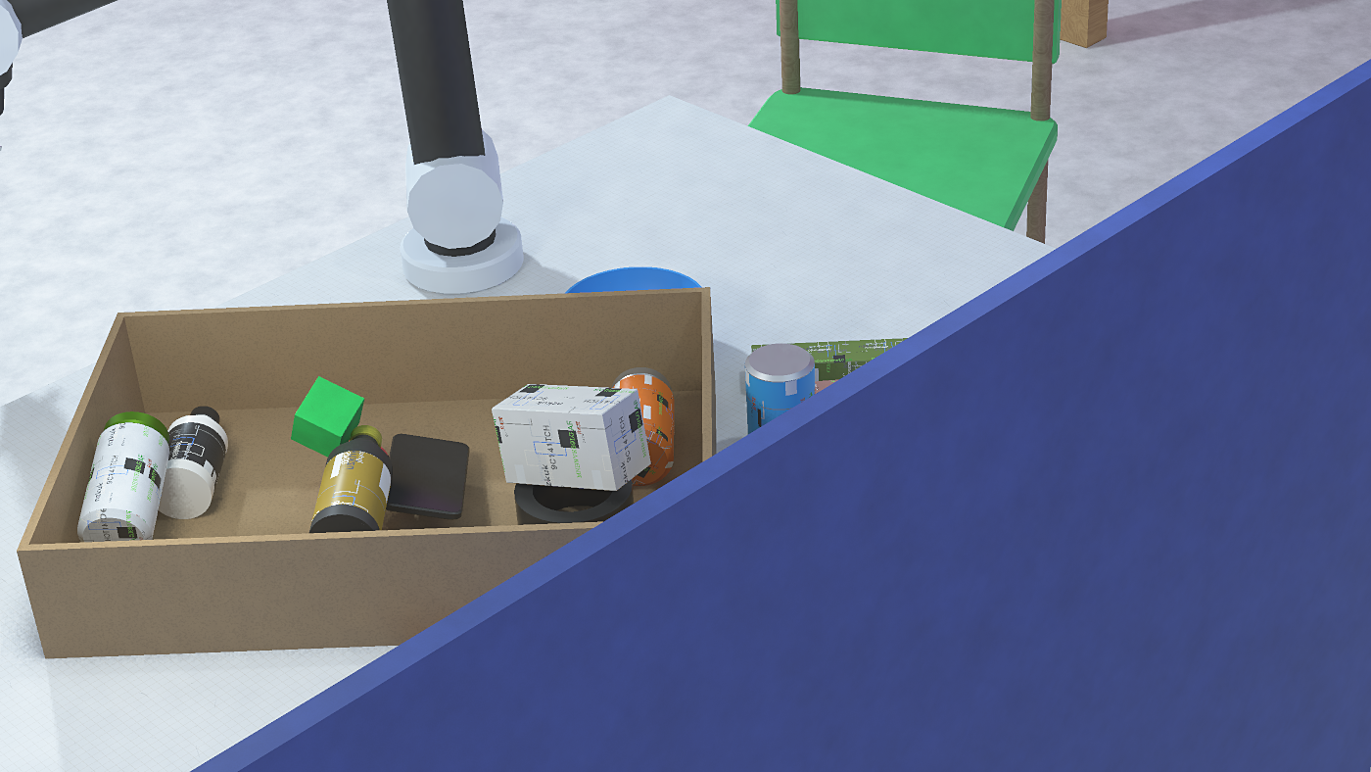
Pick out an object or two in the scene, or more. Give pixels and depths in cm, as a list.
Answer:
- block [326,416]: 205.6 cm
- phone [428,476]: 211.2 cm

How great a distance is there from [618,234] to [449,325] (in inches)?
15.34

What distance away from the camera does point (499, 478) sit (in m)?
2.179

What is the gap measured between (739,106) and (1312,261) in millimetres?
2517

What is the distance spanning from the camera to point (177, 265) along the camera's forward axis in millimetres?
3961

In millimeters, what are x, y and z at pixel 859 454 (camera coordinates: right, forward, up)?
(121, 1559, -48)

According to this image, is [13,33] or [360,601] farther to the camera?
[13,33]

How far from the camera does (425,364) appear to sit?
89.70 inches

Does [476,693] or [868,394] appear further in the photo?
[868,394]

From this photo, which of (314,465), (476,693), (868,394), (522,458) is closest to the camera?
(476,693)

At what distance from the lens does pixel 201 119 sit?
4.465 meters

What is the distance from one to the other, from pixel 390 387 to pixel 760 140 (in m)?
0.695

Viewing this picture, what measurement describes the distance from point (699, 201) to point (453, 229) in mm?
336

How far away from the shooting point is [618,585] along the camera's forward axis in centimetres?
142.0

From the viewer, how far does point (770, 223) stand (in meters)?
2.592

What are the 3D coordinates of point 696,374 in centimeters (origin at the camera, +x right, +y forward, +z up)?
(1.2, 228.4, 1.2)

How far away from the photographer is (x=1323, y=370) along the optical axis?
2.044 metres

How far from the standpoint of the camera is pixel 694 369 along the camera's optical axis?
2280 millimetres
